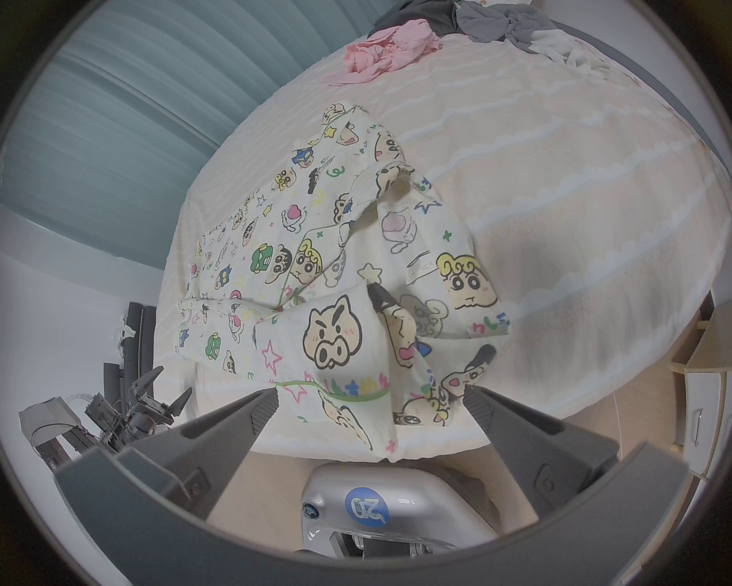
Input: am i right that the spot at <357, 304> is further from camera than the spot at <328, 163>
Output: Nope.
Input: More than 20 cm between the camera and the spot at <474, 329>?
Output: Nope.
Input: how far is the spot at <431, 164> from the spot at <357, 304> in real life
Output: Roughly 18 cm in a straight line.
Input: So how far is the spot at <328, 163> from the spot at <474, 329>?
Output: It's about 24 cm.
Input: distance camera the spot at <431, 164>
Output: 18 cm or so.
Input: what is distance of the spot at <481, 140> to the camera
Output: About 16 cm.
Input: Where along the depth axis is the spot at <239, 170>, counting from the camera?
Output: Somewhere near 47 cm.
